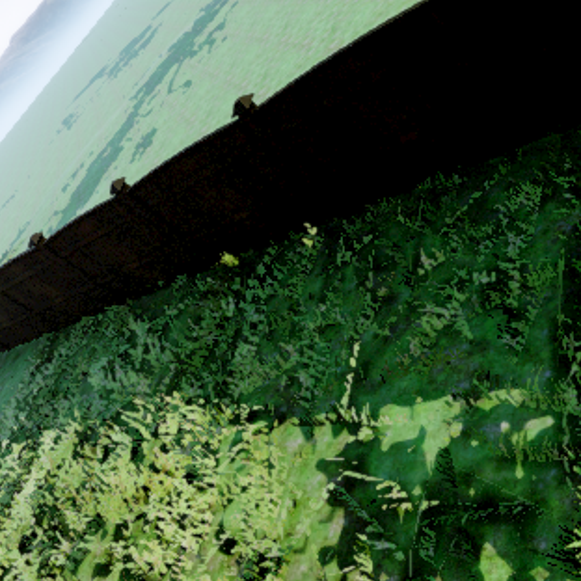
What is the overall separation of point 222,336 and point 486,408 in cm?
484

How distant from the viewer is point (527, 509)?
5.30m

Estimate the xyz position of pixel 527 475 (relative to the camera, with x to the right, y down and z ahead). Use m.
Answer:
(1.93, 1.45, 5.43)

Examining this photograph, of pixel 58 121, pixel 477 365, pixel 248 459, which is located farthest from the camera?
pixel 58 121

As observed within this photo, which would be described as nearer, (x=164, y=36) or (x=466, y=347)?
(x=466, y=347)

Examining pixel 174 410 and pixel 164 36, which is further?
pixel 164 36

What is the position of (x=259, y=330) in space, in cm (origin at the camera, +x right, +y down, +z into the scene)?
(-49, 53, 923)

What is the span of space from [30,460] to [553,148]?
1108 cm

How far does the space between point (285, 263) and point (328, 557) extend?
4570 millimetres

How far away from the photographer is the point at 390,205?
860cm

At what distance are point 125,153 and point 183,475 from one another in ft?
54.7

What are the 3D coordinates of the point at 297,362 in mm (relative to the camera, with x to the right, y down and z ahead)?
(56, 881, 8287)

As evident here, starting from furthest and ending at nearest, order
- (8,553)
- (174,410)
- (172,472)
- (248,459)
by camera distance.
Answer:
(8,553) → (174,410) → (172,472) → (248,459)

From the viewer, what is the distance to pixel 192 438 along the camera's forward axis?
346 inches

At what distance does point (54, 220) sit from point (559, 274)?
22767 millimetres

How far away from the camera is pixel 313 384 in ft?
25.7

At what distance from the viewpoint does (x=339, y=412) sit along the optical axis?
7.04 metres

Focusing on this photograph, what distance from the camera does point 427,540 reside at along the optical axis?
5.77m

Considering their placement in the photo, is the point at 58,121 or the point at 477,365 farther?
the point at 58,121

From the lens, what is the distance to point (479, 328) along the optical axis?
21.3 feet

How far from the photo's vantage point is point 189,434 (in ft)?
28.7

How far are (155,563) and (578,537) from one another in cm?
502

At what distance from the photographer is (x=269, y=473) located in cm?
756
